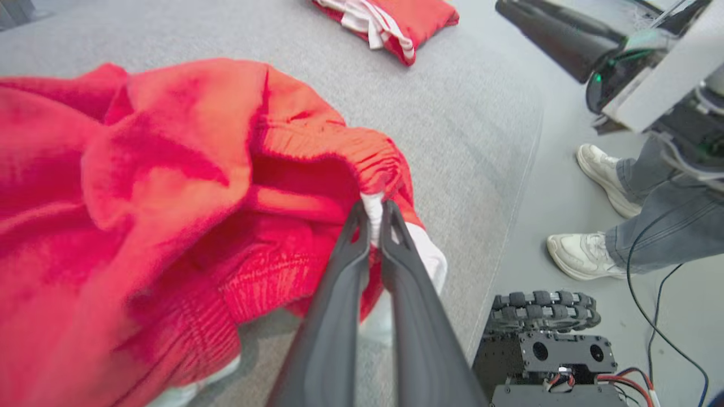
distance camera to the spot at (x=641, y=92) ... 137 mm
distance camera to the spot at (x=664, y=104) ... 132 mm
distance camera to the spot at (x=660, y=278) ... 769 mm
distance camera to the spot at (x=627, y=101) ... 144 mm
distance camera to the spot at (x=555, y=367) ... 378 mm
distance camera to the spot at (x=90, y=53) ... 207 mm
